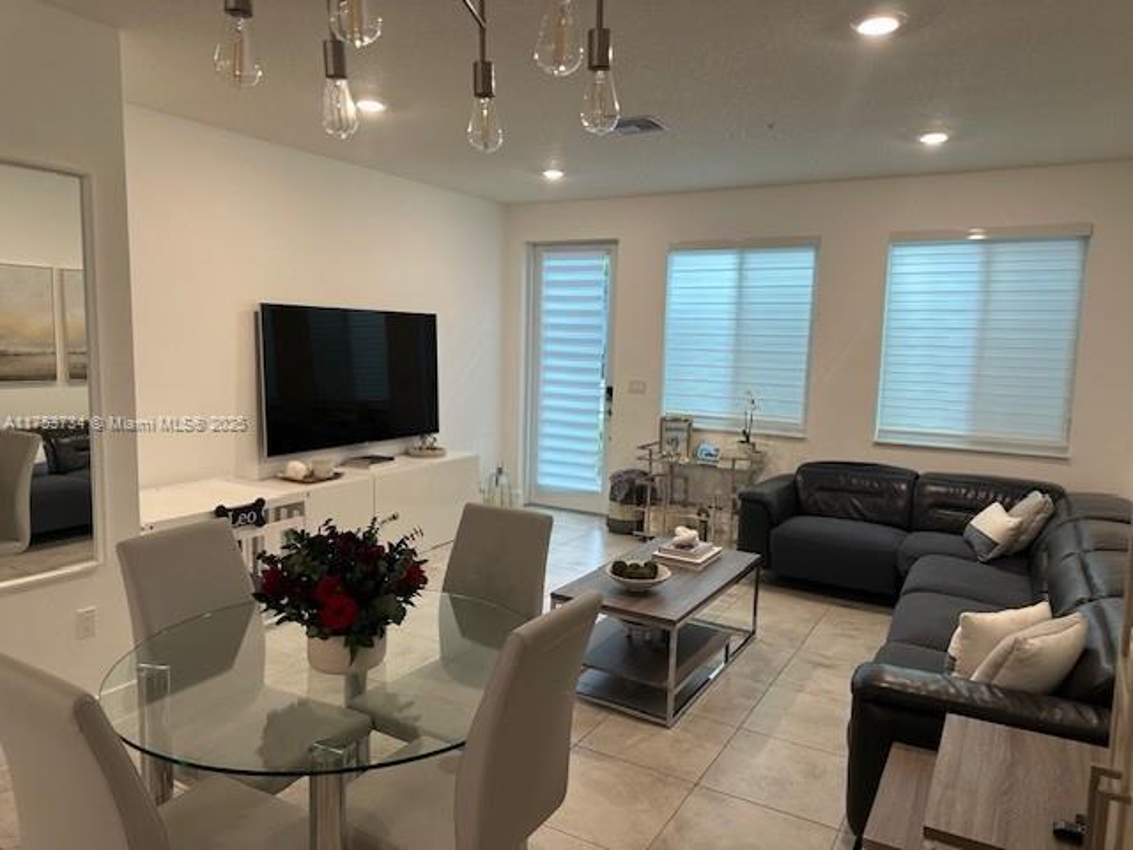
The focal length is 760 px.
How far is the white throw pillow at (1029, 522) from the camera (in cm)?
418.8
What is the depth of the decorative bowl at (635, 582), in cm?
336.1
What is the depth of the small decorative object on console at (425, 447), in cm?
569.9
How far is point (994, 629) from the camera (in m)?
2.502
